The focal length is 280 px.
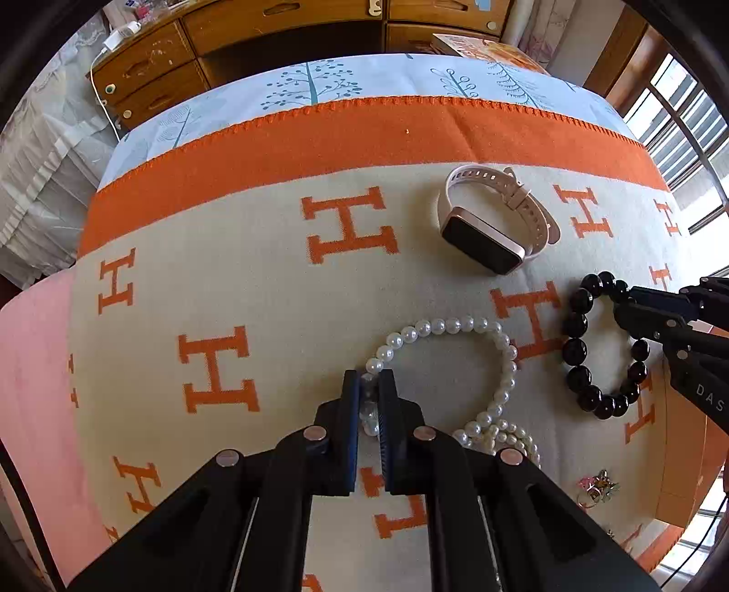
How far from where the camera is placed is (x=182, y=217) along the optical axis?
146 millimetres

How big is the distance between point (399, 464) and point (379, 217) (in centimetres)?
11.6

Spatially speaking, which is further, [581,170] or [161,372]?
[581,170]

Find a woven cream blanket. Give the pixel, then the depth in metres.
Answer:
[228,273], 0.136 metres

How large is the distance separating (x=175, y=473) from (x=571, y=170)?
33.4 centimetres

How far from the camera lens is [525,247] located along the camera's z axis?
0.439ft

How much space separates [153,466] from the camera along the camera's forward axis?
0.365 ft

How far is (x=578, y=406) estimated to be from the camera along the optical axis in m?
0.114

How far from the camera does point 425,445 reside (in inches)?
2.75

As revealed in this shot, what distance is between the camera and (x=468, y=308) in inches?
5.07

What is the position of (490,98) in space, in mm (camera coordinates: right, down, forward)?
(109, -180, 170)

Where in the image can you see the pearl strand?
[461, 363]

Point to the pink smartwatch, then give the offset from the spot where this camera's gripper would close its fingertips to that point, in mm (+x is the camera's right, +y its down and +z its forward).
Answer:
(493, 219), offset (73, -85, 9)

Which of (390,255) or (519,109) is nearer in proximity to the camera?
(390,255)

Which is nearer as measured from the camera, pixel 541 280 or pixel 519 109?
pixel 541 280

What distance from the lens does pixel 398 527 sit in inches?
4.15

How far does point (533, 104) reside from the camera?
171 mm

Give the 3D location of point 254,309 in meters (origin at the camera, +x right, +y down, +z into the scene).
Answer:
(-0.053, 0.000, 0.131)

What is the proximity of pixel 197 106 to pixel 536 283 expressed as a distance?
31.3cm

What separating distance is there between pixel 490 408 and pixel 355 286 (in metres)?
0.088
